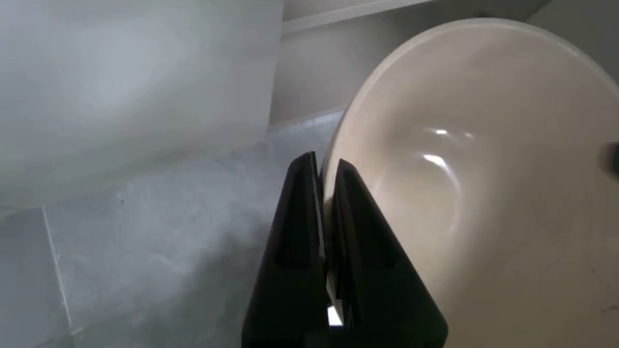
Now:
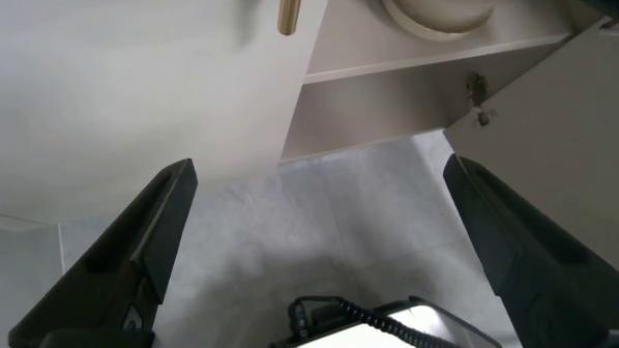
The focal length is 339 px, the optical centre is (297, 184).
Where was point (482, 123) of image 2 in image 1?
hidden
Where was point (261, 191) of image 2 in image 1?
[253, 159]
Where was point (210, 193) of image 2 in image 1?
[199, 164]
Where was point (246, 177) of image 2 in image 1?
[234, 145]
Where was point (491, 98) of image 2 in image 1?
hidden
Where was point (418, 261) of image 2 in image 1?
hidden
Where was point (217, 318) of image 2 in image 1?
[217, 292]
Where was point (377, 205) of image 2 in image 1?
hidden
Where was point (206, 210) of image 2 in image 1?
[196, 183]
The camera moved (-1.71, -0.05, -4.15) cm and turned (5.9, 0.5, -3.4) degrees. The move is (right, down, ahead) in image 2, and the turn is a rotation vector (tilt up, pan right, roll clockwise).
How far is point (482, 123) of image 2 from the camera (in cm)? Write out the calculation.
In image 1: hidden, so can't triangulate
Depth ~ 63.5 cm
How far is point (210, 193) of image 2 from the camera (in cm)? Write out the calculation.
In image 1: (199, 164)
Lens distortion: small
With the camera's turn undone = (199, 164) rotated by (-5.9, -0.5, 3.4) degrees = (196, 193)
Disparity in x = 196 - 210 = -14 px
Pixels from centre = 196 - 297 = -101 px
Depth = (focal length * move right - pixels from centre * move ahead) / disparity = (339 * (-1.71) - (-101) * (-4.15)) / (-14) = (-579.69 - 419.15) / (-14) = -998.84 / (-14) = 71.3 cm
